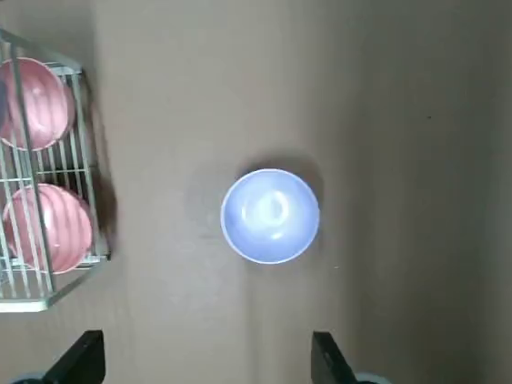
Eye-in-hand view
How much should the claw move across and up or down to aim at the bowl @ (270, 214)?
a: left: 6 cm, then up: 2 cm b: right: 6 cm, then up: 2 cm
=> b: right: 6 cm, then up: 2 cm
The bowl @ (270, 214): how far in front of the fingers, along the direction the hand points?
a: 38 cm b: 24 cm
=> a: 38 cm
